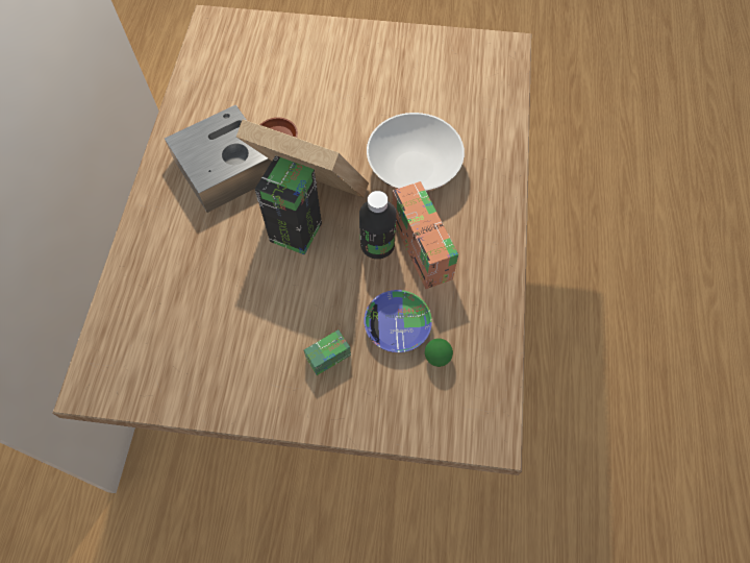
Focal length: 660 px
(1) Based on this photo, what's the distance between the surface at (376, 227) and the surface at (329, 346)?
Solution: around 19cm
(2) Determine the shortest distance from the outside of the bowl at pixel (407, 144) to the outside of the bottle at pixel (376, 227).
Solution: around 6cm
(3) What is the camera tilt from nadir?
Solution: around 27°
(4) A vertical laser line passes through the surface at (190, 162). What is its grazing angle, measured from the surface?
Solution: around 90°
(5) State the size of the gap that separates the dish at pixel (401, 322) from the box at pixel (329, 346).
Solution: around 4cm
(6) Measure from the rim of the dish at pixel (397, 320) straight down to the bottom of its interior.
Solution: around 2cm
